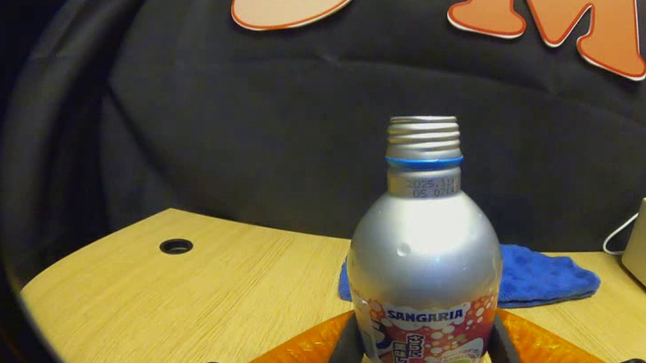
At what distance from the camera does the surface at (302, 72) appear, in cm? 39.2 cm
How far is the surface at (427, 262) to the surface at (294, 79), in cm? 38.2 cm
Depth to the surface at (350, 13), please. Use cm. 35.0 cm
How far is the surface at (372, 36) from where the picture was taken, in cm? 34.8 cm
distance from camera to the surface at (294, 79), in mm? 398 mm
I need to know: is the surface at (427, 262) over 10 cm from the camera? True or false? false
